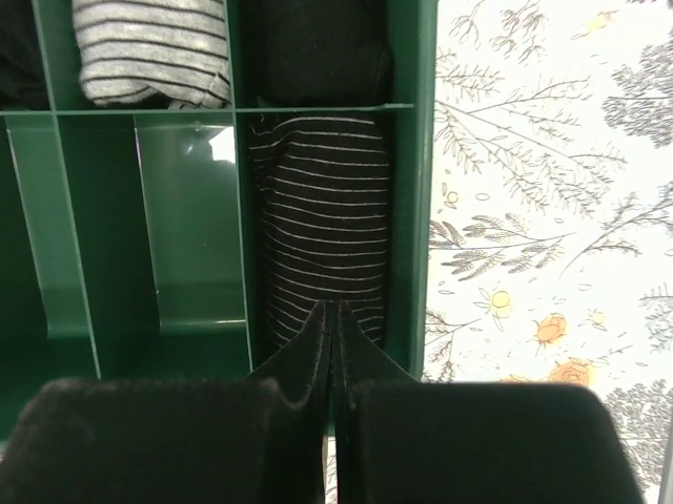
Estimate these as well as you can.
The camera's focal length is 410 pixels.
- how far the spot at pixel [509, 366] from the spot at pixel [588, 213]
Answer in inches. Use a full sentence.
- The direct distance between the spot at pixel [509, 366] and the spot at pixel [588, 213] works out to 4 inches.
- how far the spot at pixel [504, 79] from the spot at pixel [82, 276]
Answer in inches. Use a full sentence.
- The direct distance between the spot at pixel [504, 79] and the spot at pixel [82, 276] works out to 8 inches.
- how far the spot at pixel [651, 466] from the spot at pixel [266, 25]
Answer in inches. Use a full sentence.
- The direct distance between the spot at pixel [651, 466] and the spot at pixel [266, 25] works out to 14 inches.
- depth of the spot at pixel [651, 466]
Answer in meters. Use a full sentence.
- The spot at pixel [651, 466] has a depth from the camera of 0.28 meters.
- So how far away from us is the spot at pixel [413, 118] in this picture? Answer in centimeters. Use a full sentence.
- From where the picture was taken, the spot at pixel [413, 118] is about 13 centimeters away.
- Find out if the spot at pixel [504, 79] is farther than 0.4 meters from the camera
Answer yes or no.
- No.
